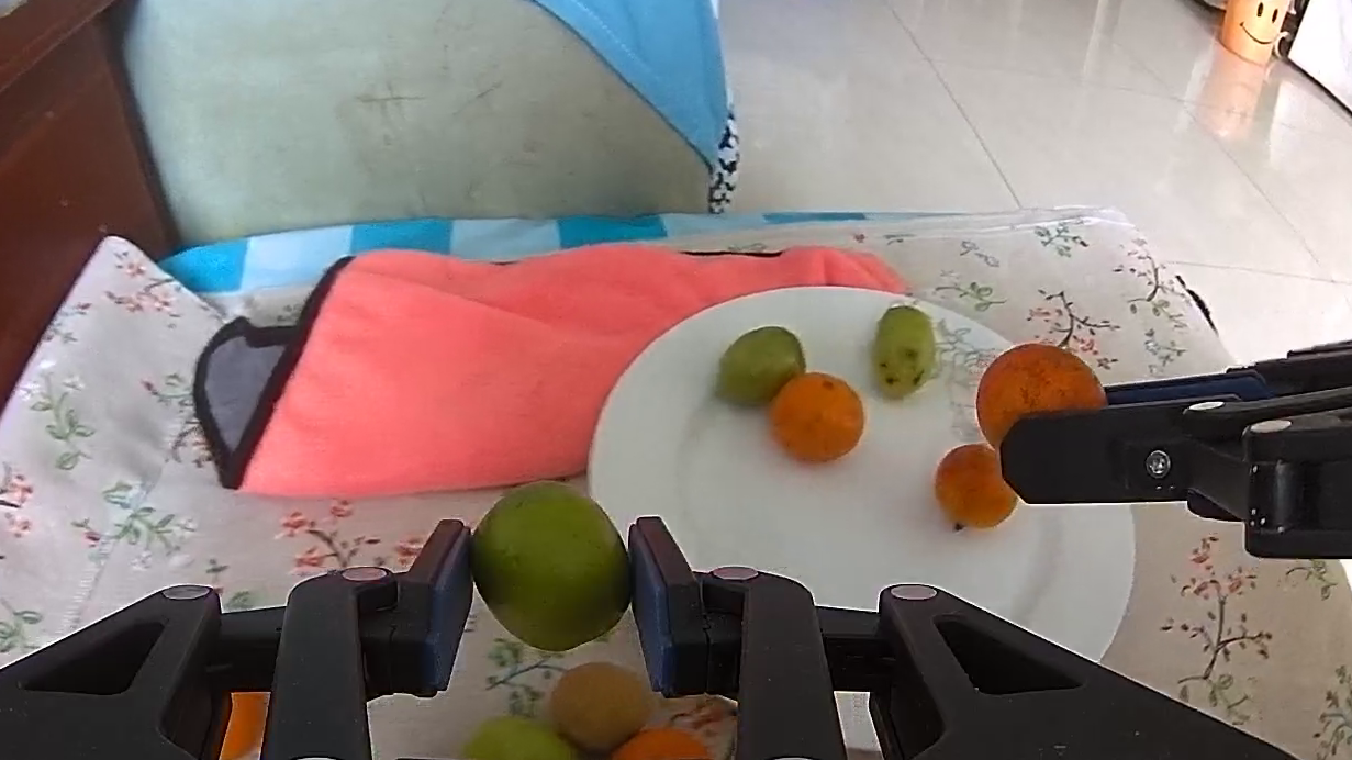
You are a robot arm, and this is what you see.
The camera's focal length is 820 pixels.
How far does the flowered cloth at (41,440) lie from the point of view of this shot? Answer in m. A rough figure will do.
0.28
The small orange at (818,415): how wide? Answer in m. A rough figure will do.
0.03
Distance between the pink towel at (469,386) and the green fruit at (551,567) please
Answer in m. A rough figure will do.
0.17
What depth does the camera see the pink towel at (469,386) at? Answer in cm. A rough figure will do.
30
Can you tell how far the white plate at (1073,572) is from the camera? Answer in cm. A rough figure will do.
24
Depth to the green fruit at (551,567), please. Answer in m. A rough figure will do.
0.14
